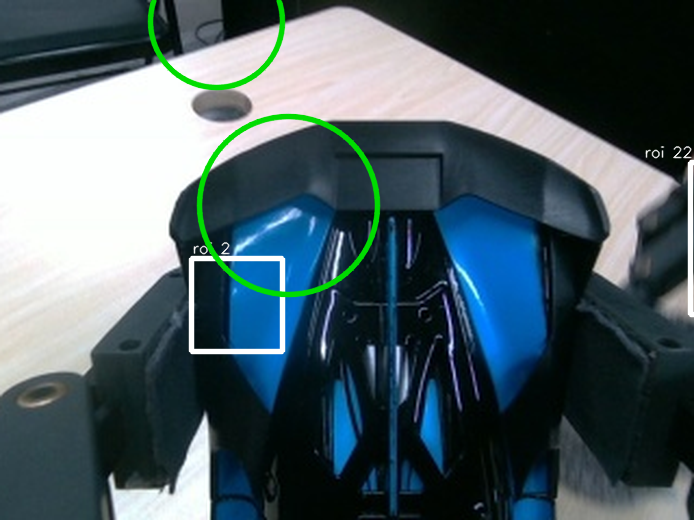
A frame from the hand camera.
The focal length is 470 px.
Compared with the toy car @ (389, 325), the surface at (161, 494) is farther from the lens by 13.2 cm.
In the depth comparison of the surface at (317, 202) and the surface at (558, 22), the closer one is the surface at (317, 202).
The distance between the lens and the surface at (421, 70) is 48.3 cm.
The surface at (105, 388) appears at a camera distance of 6.3 cm.
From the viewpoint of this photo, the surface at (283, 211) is 7.1 cm away.
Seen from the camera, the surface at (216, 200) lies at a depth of 7.1 cm.
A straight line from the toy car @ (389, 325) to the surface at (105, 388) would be 4.1 cm long.
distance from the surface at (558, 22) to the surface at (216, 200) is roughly 95.5 cm
